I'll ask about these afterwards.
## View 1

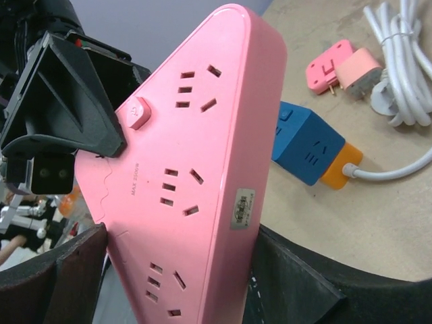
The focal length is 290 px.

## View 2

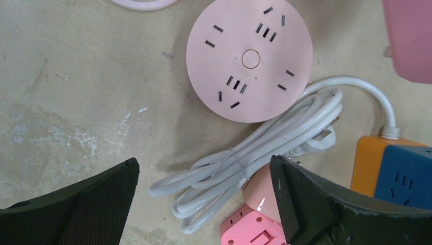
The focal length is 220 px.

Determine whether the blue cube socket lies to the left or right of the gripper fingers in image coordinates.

Right

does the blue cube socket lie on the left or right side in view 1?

Right

